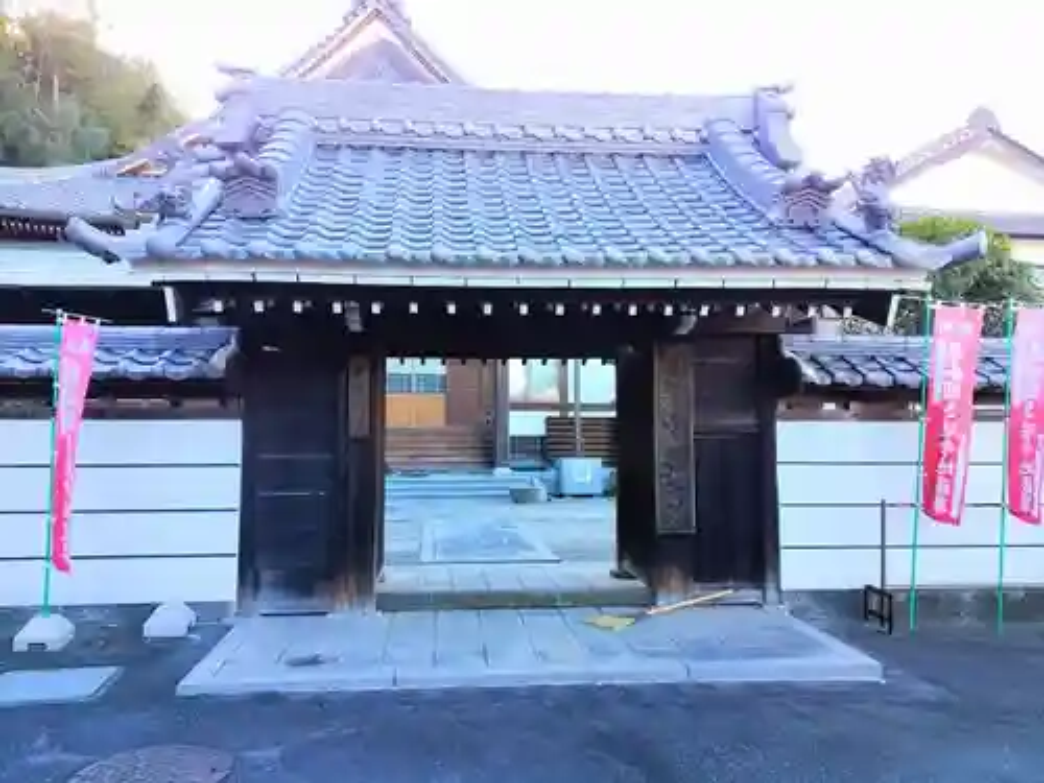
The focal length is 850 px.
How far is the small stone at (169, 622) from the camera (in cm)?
616.2
